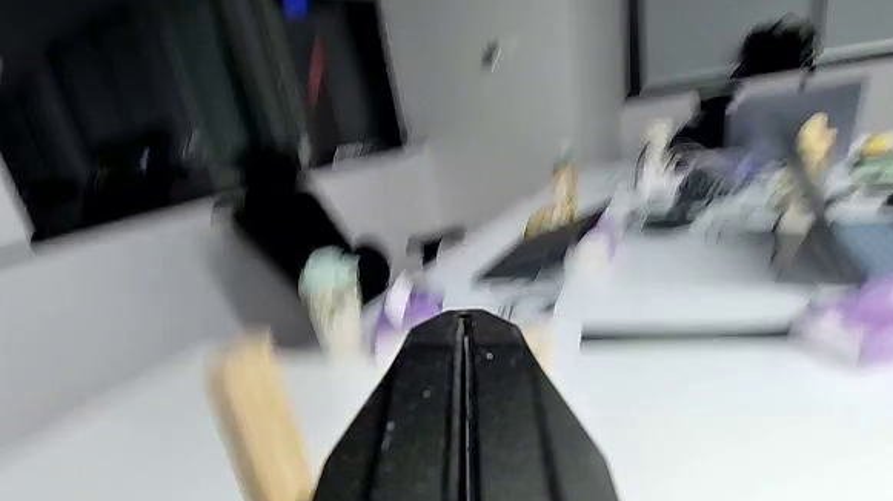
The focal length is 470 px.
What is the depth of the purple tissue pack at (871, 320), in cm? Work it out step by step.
Real size ≈ 8.5 cm
Opposite edges: (863, 286), (882, 361)
Apparent size = √((882 − 863)² + (361 − 286)²) = 77 px
Depth = focal length × real size ÷ apparent size = 470 × 8.5 ÷ 77 = 51.9 cm
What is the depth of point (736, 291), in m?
0.741
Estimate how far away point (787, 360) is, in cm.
54.9
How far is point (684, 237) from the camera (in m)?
1.020
